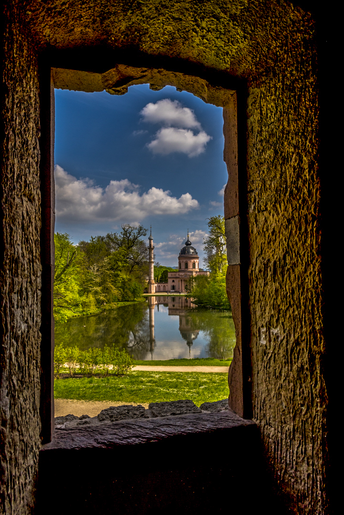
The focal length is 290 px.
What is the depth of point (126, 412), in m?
1.899
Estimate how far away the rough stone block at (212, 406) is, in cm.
206.1
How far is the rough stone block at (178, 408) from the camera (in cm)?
197.4
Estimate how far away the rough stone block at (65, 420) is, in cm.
193.9
